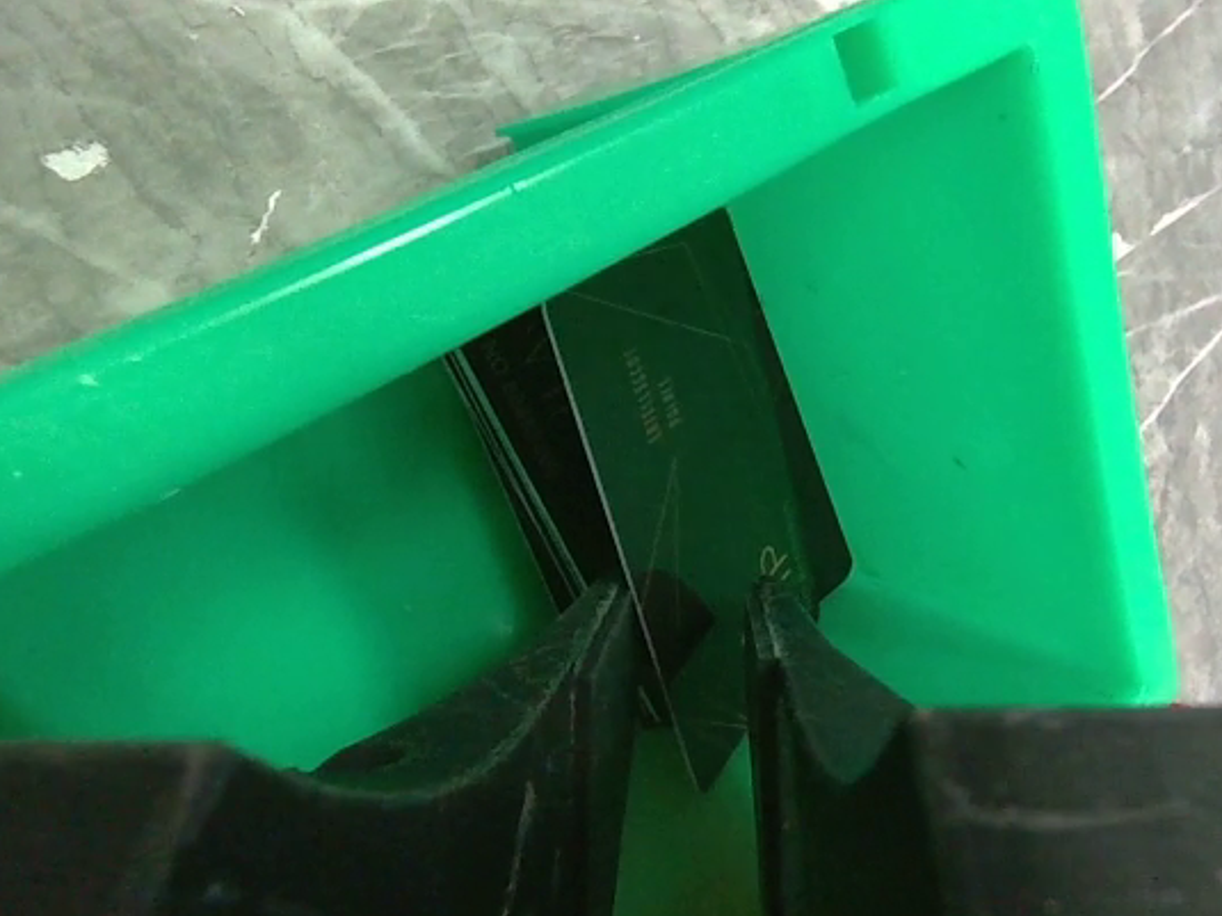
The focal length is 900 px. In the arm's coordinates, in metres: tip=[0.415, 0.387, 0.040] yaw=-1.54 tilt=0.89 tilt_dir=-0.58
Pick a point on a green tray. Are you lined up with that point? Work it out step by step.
Green tray: at (250, 540)
Spot straight below the gripper: (676, 565)
Error right in the image: about -0.064 m
Error up in the image: about 0.010 m
Image right, in the arm's axes = (cos(yaw), sin(yaw)) = (cos(-1.54), sin(-1.54)) = (0.031, -1.000)
Image up, in the arm's axes = (-sin(yaw), cos(yaw)) = (1.000, 0.031)
Move = error right * image right + error up * image up = -0.064 * (0.031, -1.000) + 0.010 * (1.000, 0.031) = (0.008, 0.064) m
Target = tip + move = (0.415, 0.387) + (0.008, 0.064) = (0.423, 0.451) m
Distance to move = sqrt(0.008^2 + 0.064^2) = 0.064 m
Lined up (within 0.02 m)? 0.064 >= 0.02, so no
